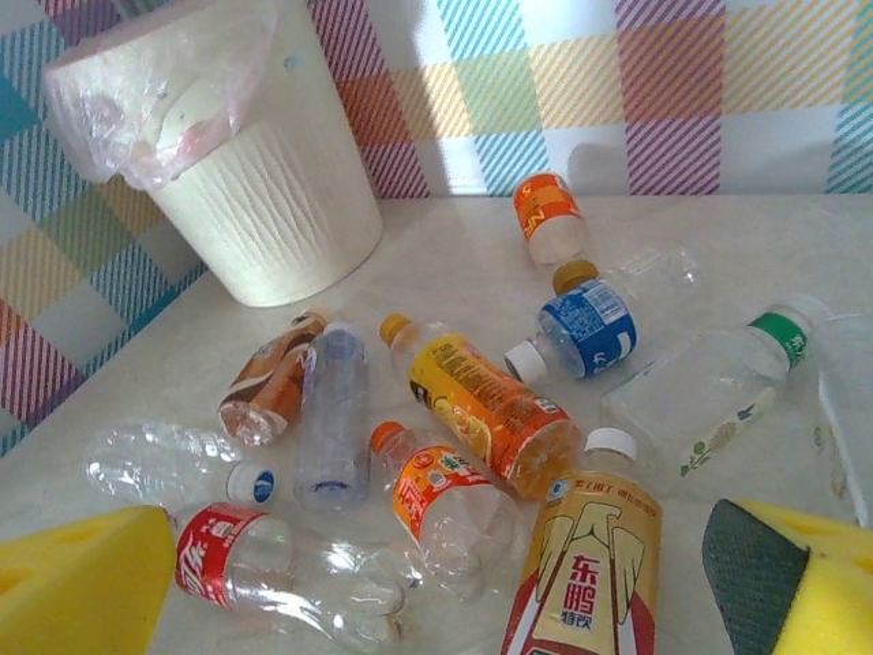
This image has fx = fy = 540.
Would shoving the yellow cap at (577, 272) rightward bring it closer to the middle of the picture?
no

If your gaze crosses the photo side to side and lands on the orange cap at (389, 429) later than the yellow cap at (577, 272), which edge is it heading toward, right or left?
left

